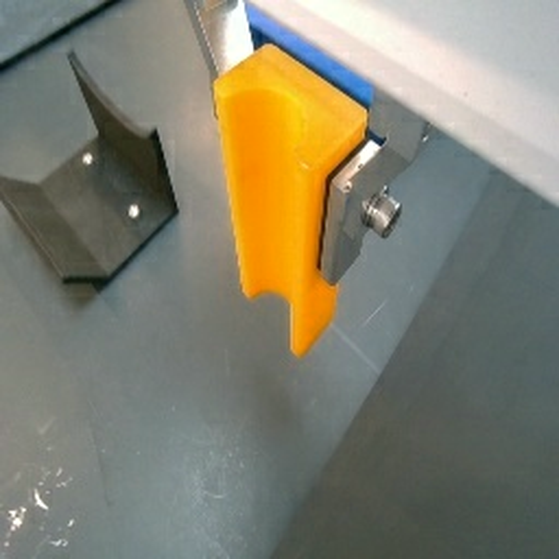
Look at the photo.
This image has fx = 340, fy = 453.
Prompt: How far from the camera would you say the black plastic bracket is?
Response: 312 mm

